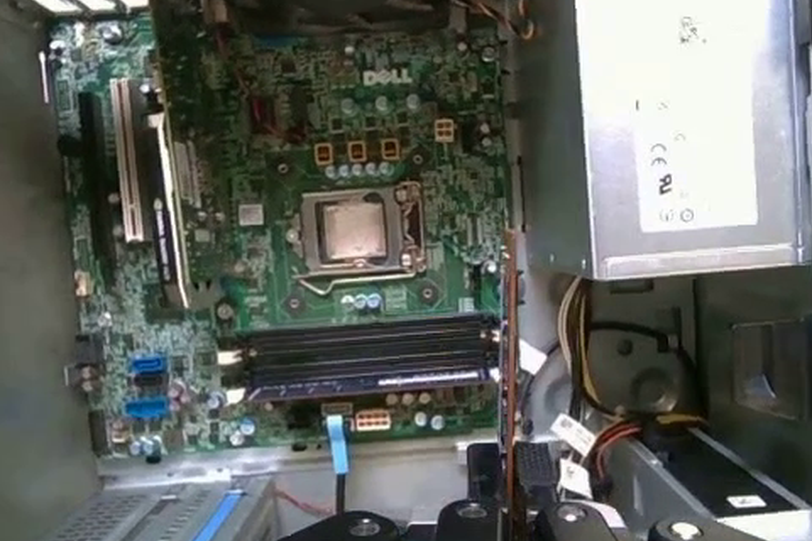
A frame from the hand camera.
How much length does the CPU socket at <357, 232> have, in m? 0.066 meters
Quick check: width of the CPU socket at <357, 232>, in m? 0.047 meters
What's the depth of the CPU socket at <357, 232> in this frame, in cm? 37.0 centimeters
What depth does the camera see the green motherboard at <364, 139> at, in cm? 37.2 centimeters
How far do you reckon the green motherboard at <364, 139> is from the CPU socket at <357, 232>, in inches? 2.1 inches
